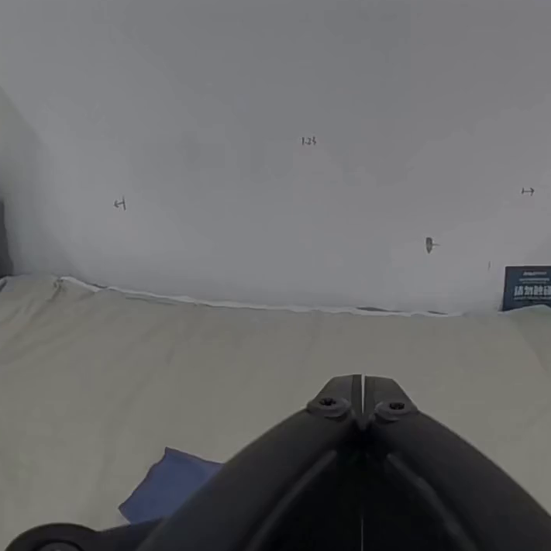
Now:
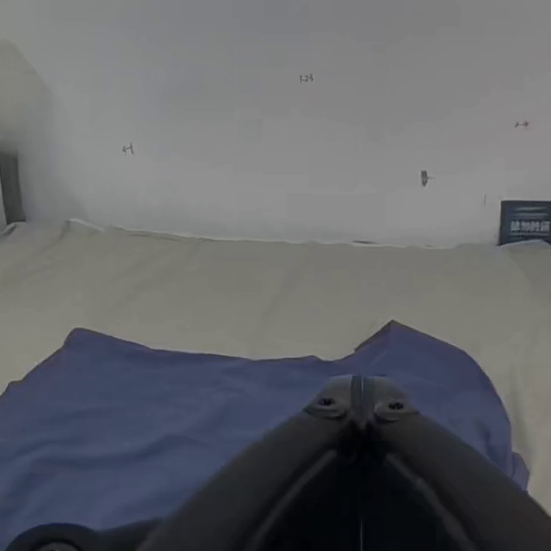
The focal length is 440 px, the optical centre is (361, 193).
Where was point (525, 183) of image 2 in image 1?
[530, 248]
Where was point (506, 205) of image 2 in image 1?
[510, 271]
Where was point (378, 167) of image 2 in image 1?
[382, 233]
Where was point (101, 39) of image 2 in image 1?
[90, 86]
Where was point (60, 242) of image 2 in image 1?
[54, 306]
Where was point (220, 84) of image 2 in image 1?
[218, 142]
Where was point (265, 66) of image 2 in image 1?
[265, 126]
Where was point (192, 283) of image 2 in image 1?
[201, 366]
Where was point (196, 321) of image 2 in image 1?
[213, 419]
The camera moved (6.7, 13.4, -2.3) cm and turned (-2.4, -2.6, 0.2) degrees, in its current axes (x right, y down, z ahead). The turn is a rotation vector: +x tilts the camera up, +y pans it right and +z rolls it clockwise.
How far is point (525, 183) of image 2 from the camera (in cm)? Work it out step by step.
Match in image 1: (530, 248)
Lens distortion: too large to triangulate
Depth ≈ 119.8 cm
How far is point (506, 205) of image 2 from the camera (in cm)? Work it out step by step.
Match in image 1: (510, 271)
Lens distortion: too large to triangulate
Depth ≈ 121.5 cm
